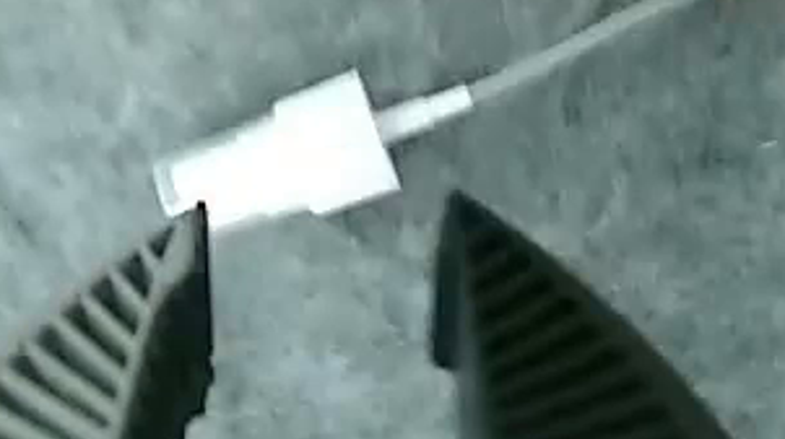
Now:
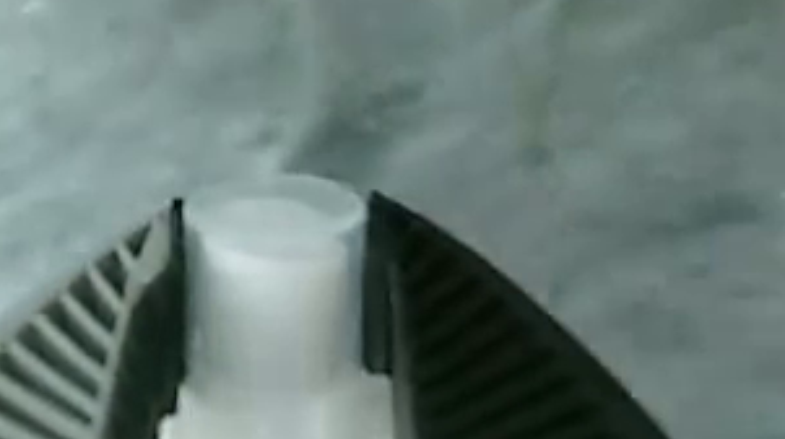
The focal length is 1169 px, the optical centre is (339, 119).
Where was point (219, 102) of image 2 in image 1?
[360, 78]
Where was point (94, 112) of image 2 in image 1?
[274, 84]
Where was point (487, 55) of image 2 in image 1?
[544, 45]
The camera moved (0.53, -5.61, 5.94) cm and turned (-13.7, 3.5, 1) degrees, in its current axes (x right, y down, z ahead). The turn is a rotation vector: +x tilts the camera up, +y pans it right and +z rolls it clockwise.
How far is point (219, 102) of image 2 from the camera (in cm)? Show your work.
Same point in image 1: (360, 78)
Lens distortion: small
Corrected for the turn = (360, 78) rotated by (13.7, -3.5, -1) degrees = (284, -210)
Shift in y = -210 - 102 = -312 px
Pixels from centre = -210 - 119 = -329 px
Depth = (focal length * move down - pixels from centre * move ahead) / shift = (1169 * (-5.61) - (-329) * 5.94) / (-312) = (-6558.09 - (-1954.26)) / (-312) = -4603.83 / (-312) = 14.8 cm
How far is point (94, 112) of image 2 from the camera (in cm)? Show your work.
Same point in image 1: (274, 84)
Lens distortion: small
Corrected for the turn = (274, 84) rotated by (13.7, -3.5, -1) degrees = (195, -203)
Shift in y = -203 - 112 = -315 px
Pixels from centre = -203 - 119 = -322 px
Depth = (focal length * move down - pixels from centre * move ahead) / shift = (1169 * (-5.61) - (-322) * 5.94) / (-315) = (-6558.09 - (-1912.68)) / (-315) = -4645.41 / (-315) = 14.7 cm
